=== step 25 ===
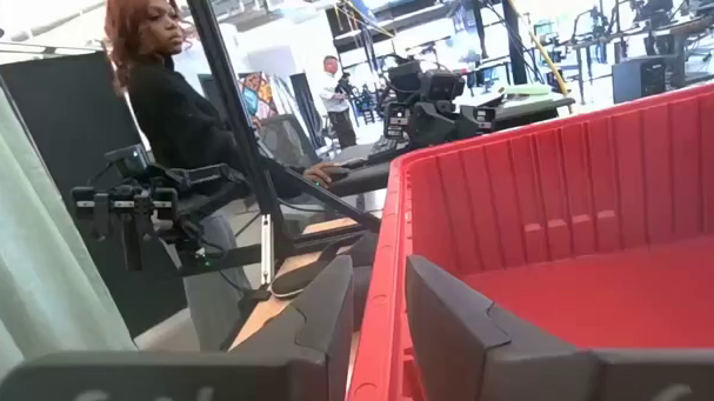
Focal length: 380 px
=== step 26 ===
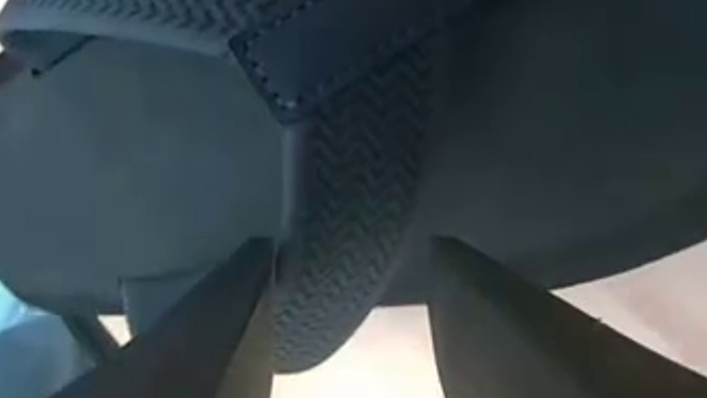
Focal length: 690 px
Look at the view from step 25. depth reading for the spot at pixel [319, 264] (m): 0.71
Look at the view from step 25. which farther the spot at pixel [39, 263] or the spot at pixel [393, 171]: spot at pixel [39, 263]
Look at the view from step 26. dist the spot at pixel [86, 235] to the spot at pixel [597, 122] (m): 0.15
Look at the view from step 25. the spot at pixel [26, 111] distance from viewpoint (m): 2.05
